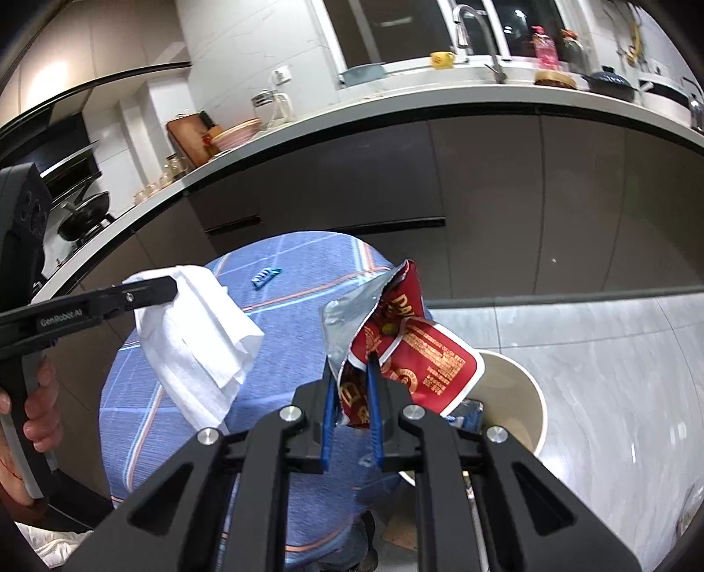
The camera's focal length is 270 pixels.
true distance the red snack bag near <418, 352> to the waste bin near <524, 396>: 26.7 cm.
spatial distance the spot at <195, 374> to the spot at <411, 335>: 13.8 cm.
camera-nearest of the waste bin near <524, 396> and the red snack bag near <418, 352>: The red snack bag.
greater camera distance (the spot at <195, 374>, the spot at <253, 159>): The spot at <253, 159>.
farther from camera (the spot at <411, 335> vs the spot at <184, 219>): The spot at <184, 219>.
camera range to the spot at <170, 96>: 103.0 cm.
